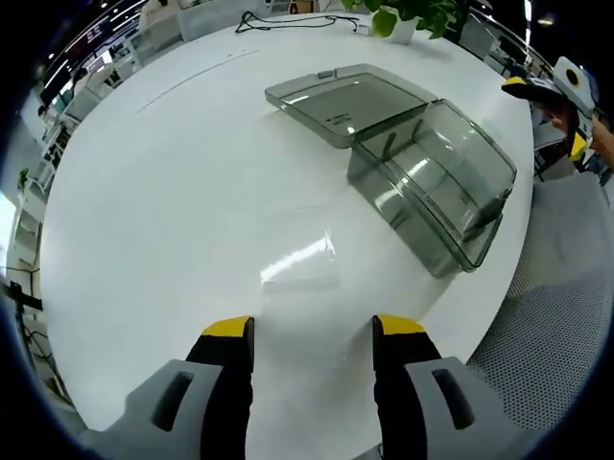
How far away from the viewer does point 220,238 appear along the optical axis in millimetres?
140

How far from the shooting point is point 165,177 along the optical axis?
162 millimetres

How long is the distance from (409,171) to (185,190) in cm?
20.5

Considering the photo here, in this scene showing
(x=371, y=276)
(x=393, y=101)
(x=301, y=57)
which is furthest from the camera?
(x=301, y=57)

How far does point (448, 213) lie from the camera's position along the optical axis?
15.0 cm

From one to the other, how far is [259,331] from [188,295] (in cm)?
5.9

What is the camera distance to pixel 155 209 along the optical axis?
0.149 m

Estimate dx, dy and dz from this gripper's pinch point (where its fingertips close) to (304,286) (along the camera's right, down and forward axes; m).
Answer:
(-0.008, -0.021, 0.013)

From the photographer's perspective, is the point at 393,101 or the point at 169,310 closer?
the point at 169,310

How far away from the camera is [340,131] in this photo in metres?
0.141

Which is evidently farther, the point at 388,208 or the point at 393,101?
the point at 393,101

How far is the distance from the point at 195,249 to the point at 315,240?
0.301 feet

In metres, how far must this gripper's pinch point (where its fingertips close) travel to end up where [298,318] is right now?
0.013

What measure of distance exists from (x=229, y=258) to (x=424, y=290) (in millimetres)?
143

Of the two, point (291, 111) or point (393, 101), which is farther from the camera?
point (393, 101)

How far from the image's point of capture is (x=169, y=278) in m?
0.127

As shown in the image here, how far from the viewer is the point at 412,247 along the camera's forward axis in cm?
13.7

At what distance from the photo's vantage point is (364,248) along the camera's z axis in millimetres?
138

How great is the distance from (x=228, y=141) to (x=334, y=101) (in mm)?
112

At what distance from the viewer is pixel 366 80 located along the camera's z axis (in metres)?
0.199

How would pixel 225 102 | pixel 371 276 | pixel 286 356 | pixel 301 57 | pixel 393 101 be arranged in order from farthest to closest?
pixel 301 57
pixel 225 102
pixel 393 101
pixel 371 276
pixel 286 356

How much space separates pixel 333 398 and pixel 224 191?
0.178m

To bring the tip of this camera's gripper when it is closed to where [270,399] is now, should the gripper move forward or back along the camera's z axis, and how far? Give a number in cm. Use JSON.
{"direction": "back", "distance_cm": 1.8}

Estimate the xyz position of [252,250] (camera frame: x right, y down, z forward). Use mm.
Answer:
(-41, 15, 137)

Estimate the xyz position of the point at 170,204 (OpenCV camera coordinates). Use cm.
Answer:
(-12.8, -2.2, 15.1)

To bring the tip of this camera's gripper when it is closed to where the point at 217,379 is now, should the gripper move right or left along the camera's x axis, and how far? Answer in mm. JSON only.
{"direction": "left", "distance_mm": 38}

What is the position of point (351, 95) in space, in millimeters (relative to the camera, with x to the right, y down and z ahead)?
(43, -142, 178)
